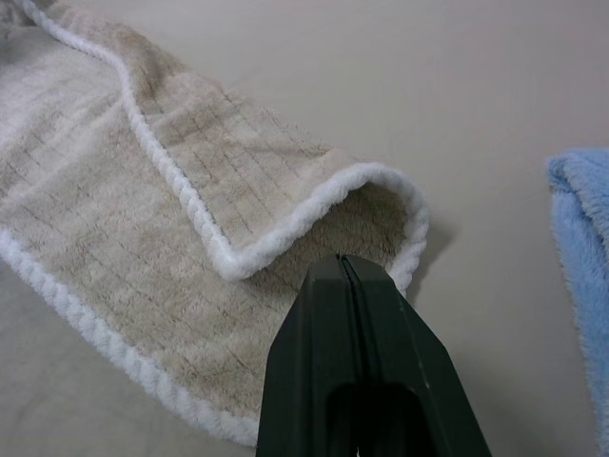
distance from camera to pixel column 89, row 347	0.140 metres
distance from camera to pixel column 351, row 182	0.126 metres
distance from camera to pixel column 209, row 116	0.206 metres
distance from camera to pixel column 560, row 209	0.160 metres
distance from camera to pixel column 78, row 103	0.236 metres
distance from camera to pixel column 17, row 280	0.160 metres
